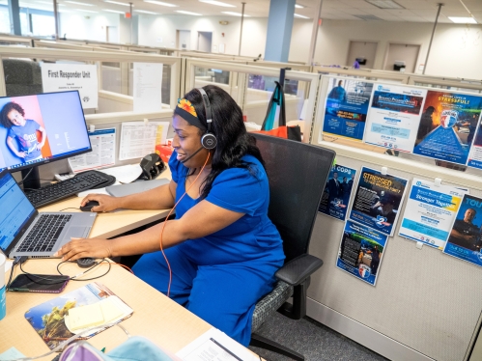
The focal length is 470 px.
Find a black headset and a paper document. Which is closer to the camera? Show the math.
Black headset: pixel (208, 136), depth ≈ 154.6 cm
Paper document: pixel (141, 138), depth ≈ 228.8 cm
Depths: 154.6 < 228.8
Answer: black headset
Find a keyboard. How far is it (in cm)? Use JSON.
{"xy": [69, 187], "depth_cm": 186.7}
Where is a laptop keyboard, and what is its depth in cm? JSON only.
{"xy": [44, 233], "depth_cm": 155.5}
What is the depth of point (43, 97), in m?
1.817
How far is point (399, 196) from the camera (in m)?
1.828
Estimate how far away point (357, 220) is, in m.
1.954
